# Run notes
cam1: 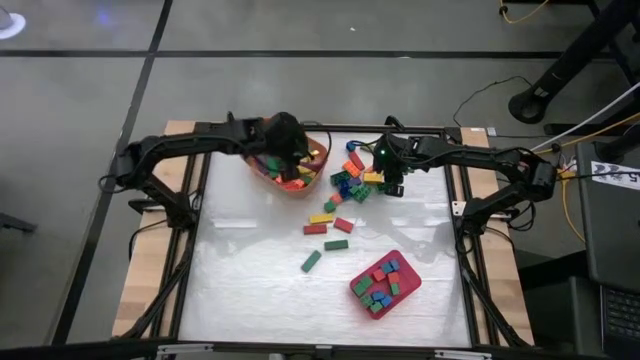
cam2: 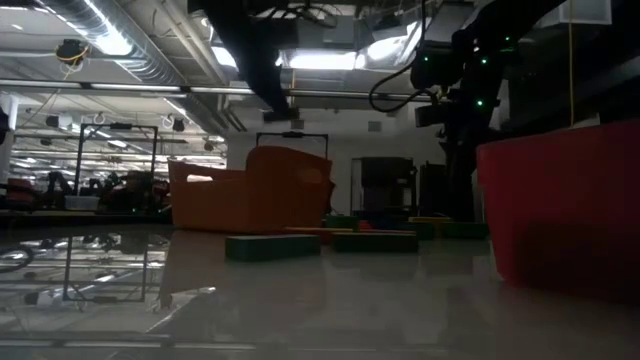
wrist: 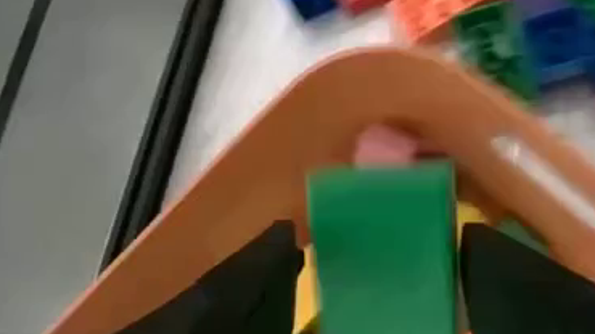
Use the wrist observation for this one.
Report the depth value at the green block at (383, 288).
Approx. 0.11 meters
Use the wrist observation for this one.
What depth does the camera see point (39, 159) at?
Approx. 1.51 meters
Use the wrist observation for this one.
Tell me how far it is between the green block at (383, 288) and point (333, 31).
Approx. 0.26 meters
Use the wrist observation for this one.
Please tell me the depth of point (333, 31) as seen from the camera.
Approx. 0.34 meters
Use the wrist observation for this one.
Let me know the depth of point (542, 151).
Approx. 0.18 meters
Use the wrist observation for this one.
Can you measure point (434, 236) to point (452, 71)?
Approx. 0.10 meters
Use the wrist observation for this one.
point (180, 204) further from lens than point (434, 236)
Yes
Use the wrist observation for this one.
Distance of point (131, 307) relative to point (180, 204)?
Approx. 0.06 meters
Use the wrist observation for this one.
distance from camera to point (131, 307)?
Approx. 0.24 meters
